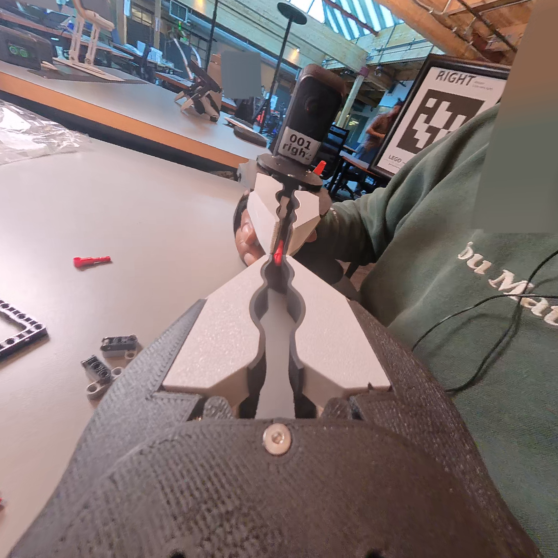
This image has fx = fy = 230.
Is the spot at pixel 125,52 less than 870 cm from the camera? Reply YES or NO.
YES
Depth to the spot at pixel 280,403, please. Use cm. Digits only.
20.1
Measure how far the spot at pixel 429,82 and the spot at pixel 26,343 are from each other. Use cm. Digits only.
95.9
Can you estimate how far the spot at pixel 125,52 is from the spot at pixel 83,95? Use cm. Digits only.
558.3
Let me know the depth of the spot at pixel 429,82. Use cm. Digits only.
64.2
